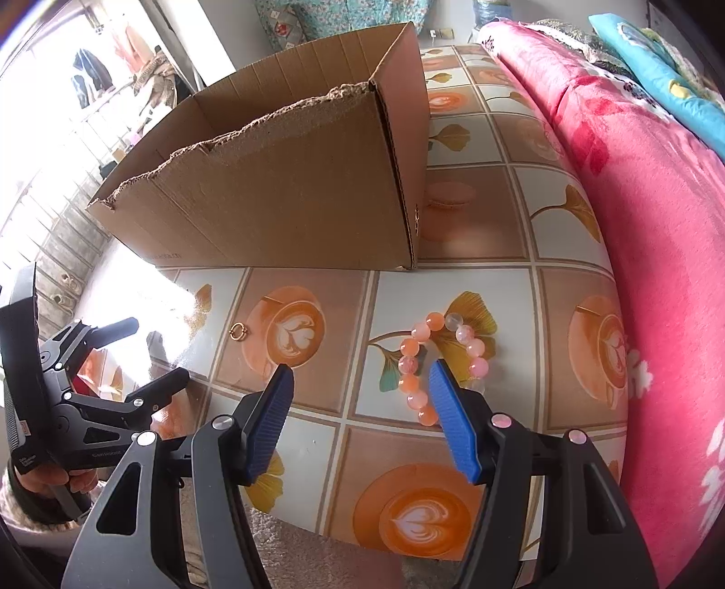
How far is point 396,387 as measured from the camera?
5.40 inches

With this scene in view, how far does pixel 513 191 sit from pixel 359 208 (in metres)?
0.127

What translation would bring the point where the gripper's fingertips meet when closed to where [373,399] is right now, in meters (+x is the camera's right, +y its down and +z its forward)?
(0.006, 0.015, 0.008)

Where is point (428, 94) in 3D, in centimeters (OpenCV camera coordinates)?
(9.0, -26.9, 28.5)

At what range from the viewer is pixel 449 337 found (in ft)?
0.463

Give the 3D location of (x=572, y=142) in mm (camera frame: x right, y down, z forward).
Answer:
(240, -177, 208)

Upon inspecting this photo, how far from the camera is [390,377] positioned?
140 millimetres

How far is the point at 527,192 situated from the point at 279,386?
7.90 inches

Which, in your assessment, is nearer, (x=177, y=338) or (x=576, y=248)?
(x=576, y=248)

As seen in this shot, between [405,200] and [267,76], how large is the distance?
0.279 meters

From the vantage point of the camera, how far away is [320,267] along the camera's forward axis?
183mm

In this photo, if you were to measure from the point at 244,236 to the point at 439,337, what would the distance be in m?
0.133

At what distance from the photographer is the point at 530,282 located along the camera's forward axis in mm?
138

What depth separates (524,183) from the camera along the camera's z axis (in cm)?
17.0

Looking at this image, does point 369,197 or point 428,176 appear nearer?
point 369,197

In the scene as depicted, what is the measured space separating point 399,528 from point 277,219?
172 millimetres

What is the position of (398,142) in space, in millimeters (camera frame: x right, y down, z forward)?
(16, -63, 99)

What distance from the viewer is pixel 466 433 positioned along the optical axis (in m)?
0.073

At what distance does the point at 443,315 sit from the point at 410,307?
19 mm

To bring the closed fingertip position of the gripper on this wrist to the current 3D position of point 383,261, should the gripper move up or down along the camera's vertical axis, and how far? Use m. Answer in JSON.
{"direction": "up", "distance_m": 0.059}

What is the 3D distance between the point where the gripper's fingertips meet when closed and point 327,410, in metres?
0.031

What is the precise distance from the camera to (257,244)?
172mm

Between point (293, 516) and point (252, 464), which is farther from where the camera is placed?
point (293, 516)

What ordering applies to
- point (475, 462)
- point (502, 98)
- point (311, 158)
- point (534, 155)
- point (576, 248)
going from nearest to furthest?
point (475, 462), point (311, 158), point (576, 248), point (534, 155), point (502, 98)

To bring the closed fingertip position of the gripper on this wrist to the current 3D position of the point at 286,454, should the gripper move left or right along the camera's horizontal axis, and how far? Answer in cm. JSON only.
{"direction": "left", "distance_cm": 4.1}

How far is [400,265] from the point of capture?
0.529ft

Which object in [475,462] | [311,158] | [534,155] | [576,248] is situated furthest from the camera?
[534,155]
